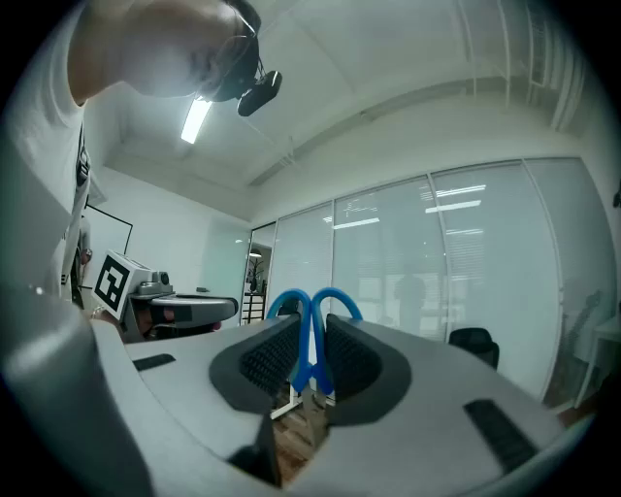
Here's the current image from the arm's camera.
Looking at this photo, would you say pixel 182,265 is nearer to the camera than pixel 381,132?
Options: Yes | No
No
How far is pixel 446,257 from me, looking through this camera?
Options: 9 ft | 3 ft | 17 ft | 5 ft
3 ft
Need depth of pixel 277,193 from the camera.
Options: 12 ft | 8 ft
8 ft
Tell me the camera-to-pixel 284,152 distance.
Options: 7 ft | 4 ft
7 ft
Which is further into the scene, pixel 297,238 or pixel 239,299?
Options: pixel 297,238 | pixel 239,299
pixel 239,299
